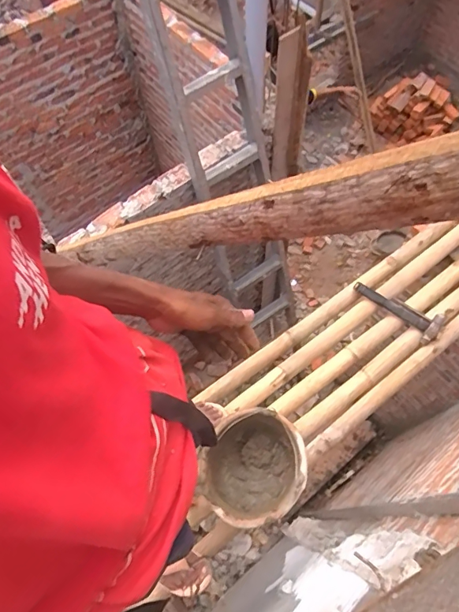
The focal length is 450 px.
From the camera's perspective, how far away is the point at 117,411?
417mm

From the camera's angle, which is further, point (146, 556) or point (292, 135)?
point (292, 135)

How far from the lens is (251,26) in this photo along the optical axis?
1.64m

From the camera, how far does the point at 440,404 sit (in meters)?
2.34

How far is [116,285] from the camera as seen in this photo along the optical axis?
53.1 centimetres

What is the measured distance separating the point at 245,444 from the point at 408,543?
0.56 metres

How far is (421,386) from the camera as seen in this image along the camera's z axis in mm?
2392

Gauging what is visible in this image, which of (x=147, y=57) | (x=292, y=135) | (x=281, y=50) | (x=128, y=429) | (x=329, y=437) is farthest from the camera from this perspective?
(x=147, y=57)

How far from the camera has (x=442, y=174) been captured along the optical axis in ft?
1.01

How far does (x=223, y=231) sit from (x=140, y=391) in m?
0.21

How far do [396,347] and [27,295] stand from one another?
4.427 feet

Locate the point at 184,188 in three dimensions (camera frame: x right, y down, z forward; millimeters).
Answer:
(-184, -480, 1839)

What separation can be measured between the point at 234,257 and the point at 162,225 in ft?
6.66

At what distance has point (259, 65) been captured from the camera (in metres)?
1.76

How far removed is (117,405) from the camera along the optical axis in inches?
16.44

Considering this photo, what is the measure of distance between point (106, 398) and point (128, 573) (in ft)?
0.58

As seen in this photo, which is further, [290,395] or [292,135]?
[292,135]

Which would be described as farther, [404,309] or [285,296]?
[285,296]

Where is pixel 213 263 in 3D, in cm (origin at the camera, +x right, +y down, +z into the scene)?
(-7.9, -21.0, 220.6)

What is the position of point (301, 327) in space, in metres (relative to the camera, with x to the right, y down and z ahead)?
(0.240, 0.072, 1.506)

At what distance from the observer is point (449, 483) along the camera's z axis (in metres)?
1.08

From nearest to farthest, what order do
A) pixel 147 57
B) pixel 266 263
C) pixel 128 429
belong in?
1. pixel 128 429
2. pixel 266 263
3. pixel 147 57

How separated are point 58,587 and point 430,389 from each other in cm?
231.4
